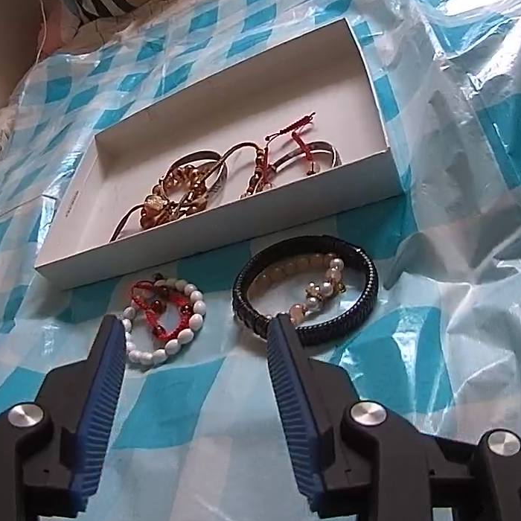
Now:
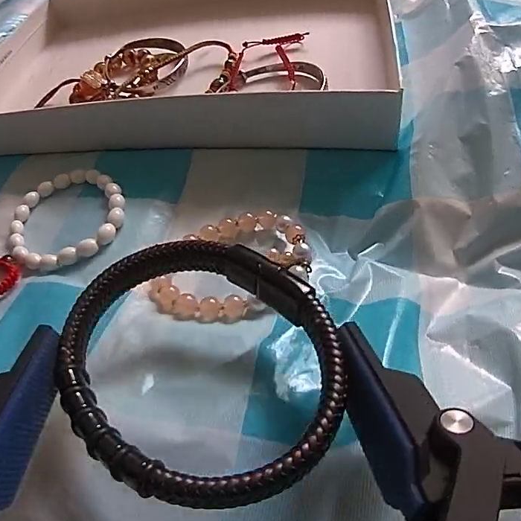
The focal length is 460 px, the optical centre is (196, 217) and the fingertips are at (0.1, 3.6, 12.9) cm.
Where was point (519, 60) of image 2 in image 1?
[478, 83]
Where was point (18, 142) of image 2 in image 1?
[109, 268]
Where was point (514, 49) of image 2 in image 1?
[473, 73]
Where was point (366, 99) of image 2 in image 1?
[368, 163]
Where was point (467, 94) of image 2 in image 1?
[443, 130]
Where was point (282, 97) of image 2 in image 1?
[306, 182]
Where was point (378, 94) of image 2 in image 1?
[375, 156]
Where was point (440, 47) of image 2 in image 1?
[418, 91]
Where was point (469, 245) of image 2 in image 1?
[471, 252]
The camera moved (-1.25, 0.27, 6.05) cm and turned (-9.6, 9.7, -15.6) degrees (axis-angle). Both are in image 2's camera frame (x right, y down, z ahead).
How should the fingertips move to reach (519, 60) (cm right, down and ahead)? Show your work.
In image 1: (478, 83)
Lens distortion: too large to triangulate
Depth ≈ 17.6 cm
Right of the camera ≈ 15.9 cm
Down from the camera ≈ -7.8 cm
Offset = (right, down, depth) - fingertips = (15.9, -7.8, 17.6) - (0.1, 3.6, 12.9) = (15.8, -11.4, 4.7) cm
Between the fingers? no
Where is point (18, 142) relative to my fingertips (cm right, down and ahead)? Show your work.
In image 1: (109, 268)
Lens distortion: too large to triangulate
Depth ≈ 26.8 cm
Right of the camera ≈ -11.1 cm
Down from the camera ≈ -4.7 cm
Offset = (right, down, depth) - fingertips = (-11.1, -4.7, 26.8) - (0.1, 3.6, 12.9) = (-11.2, -8.3, 13.9) cm
Between the fingers? no
